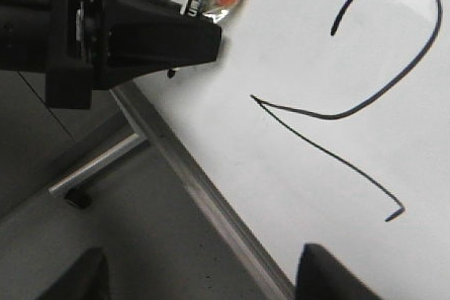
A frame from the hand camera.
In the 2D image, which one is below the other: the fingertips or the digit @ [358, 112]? In the 2D image, the fingertips are below the digit @ [358, 112].
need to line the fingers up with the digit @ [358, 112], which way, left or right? The digit @ [358, 112]? right.
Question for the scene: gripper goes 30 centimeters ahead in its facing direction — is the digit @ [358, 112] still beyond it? nope
